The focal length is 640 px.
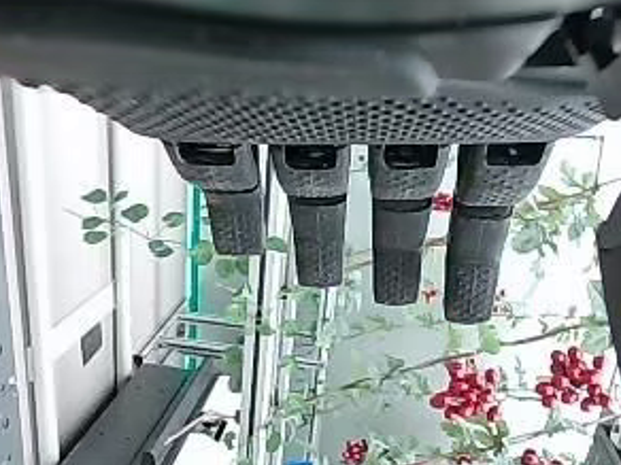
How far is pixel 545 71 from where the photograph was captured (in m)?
0.072

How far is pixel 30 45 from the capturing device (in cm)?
5.8

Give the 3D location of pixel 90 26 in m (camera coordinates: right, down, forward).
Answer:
(-0.017, -0.016, 0.056)

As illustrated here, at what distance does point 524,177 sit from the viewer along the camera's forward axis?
12.8 cm

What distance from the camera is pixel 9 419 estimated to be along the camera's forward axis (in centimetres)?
64.4

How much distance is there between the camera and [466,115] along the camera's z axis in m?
0.085

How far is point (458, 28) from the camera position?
0.178 ft

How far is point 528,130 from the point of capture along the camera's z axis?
0.293 ft

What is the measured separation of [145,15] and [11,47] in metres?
0.013

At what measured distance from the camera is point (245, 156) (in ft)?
0.461

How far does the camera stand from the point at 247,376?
75.5 cm

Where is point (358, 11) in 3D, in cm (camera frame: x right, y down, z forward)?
(0.4, -1.7, 5.2)

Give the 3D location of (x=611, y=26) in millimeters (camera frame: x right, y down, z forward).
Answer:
(27, -18, 61)
